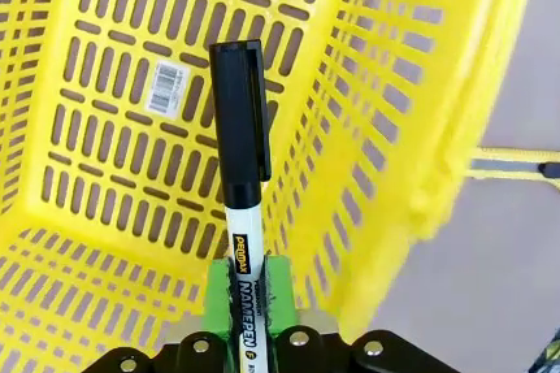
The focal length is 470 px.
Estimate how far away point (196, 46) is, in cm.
32.2
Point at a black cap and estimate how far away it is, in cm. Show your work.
Location: (238, 82)
Edge pixels: (234, 41), (249, 207)
Span in the image = √((249 - 234)² + (207 - 41)²) = 167 px
Physical span ≈ 4.8 cm
Depth = focal length × physical span / span in the image = 470 × 4.8 / 167 = 13.5 cm
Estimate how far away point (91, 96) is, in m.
0.342
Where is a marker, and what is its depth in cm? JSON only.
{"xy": [241, 113], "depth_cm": 13.1}
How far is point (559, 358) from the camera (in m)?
0.509
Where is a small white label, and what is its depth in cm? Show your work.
Location: (172, 76)
Edge pixels: (160, 114), (174, 64)
Span in the image = √((174 - 160)² + (114 - 64)²) = 52 px
Physical span ≈ 3.8 cm
Depth = focal length × physical span / span in the image = 470 × 3.8 / 52 = 34.3 cm
